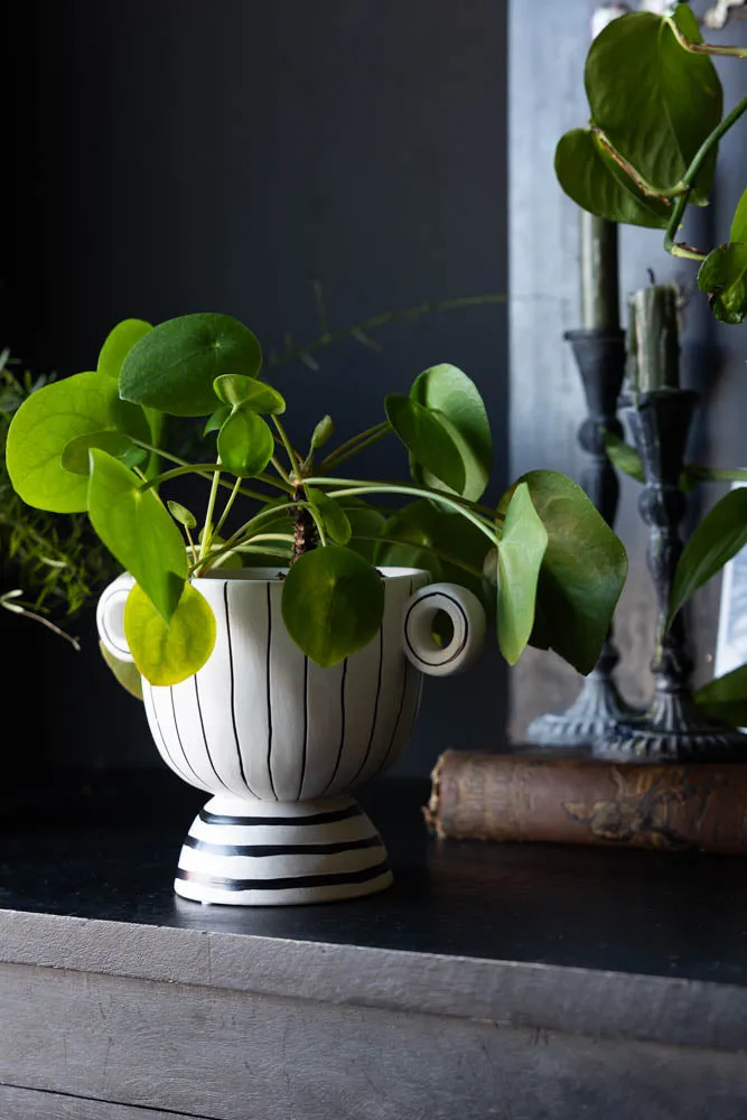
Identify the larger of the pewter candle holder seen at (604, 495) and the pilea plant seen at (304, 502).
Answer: The pilea plant
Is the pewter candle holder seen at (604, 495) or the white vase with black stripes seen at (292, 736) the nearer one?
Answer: The white vase with black stripes
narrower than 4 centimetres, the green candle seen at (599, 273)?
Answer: Yep
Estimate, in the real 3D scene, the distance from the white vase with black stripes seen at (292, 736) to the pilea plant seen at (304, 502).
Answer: 11.0 centimetres
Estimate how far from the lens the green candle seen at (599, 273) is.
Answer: 119.5 centimetres
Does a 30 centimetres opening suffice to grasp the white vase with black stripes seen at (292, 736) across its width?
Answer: Yep
